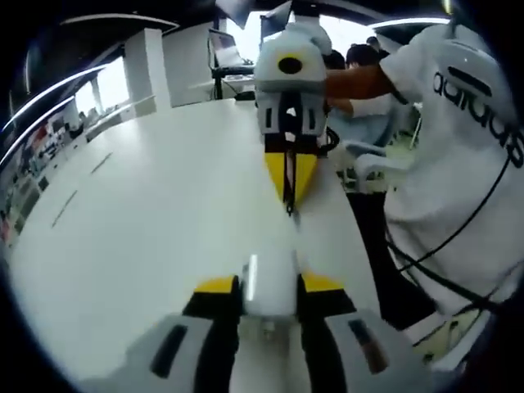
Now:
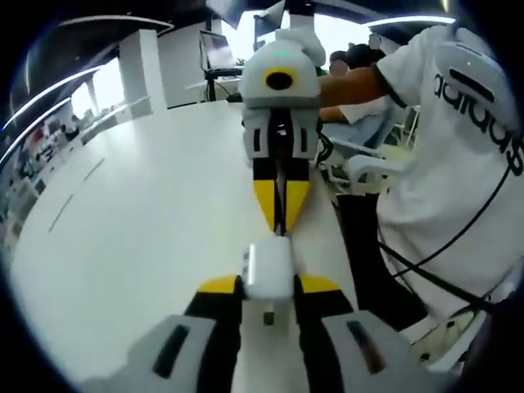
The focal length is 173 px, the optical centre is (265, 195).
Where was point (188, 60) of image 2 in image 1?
[193, 60]
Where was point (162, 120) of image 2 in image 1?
[168, 118]
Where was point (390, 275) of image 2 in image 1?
[398, 270]
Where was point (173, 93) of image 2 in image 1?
[178, 92]
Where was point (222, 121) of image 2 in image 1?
[230, 118]
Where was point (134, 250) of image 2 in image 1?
[141, 243]
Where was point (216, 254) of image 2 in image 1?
[227, 246]
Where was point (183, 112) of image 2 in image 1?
[190, 110]
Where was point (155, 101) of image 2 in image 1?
[160, 100]
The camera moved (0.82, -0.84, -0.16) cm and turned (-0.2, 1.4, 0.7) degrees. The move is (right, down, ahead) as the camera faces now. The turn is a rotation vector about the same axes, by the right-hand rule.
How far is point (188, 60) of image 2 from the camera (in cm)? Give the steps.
Same point in image 1: (193, 60)
Lens distortion: too large to triangulate
Depth ≈ 315.8 cm
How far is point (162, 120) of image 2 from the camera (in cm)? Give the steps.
Same point in image 1: (168, 118)
Lens distortion: too large to triangulate
Depth ≈ 52.5 cm
